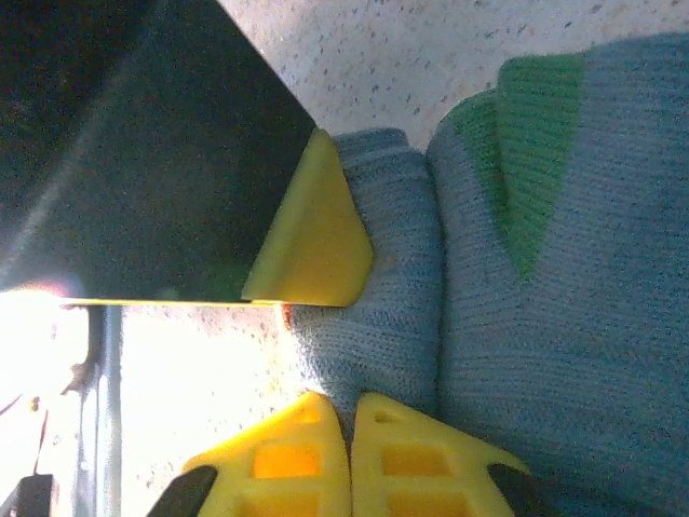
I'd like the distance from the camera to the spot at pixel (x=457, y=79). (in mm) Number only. 120
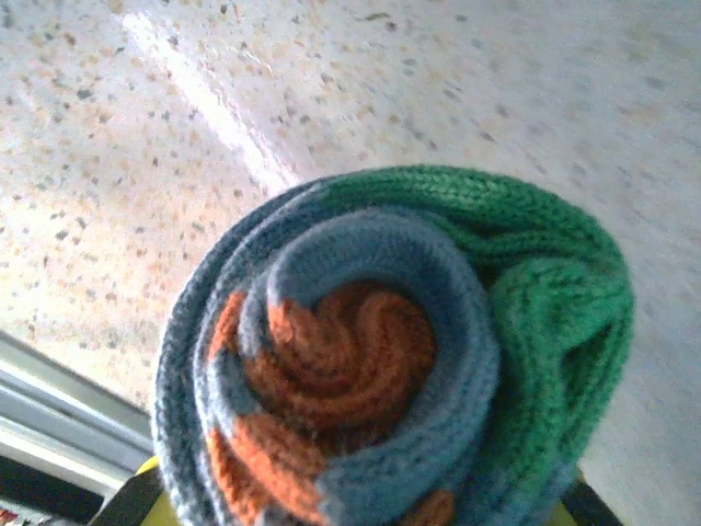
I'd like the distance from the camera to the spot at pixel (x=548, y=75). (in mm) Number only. 106
